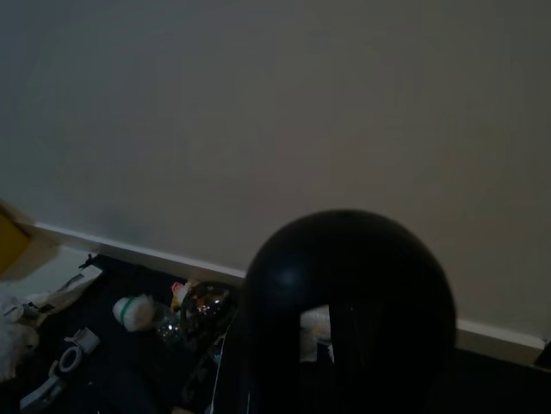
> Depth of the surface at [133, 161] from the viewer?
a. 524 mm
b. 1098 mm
a
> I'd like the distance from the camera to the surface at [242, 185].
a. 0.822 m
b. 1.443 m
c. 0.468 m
c
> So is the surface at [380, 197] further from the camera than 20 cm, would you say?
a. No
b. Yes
b
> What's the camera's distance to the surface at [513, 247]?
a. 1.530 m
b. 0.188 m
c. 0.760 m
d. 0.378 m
d
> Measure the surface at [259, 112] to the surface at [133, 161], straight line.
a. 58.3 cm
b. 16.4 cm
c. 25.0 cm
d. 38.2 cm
c
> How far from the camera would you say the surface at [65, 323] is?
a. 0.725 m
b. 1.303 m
a
